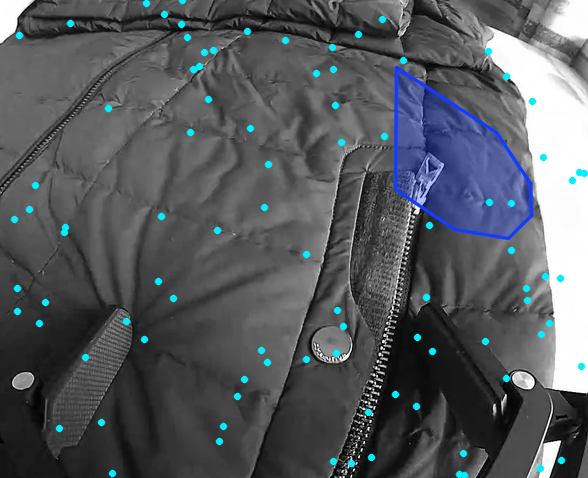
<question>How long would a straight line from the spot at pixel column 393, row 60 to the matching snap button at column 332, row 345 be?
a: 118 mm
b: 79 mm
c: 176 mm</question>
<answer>c</answer>
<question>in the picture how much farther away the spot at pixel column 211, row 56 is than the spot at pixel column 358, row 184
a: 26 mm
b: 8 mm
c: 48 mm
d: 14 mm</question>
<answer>c</answer>
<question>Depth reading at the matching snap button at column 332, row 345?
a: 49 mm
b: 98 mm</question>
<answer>b</answer>
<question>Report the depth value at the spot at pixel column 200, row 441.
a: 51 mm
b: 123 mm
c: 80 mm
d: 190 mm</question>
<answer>c</answer>
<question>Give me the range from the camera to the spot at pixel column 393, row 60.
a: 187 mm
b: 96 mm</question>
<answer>a</answer>
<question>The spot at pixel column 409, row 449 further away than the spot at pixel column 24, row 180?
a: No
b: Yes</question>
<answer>a</answer>
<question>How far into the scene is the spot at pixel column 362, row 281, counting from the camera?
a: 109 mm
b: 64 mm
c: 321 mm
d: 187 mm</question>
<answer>a</answer>
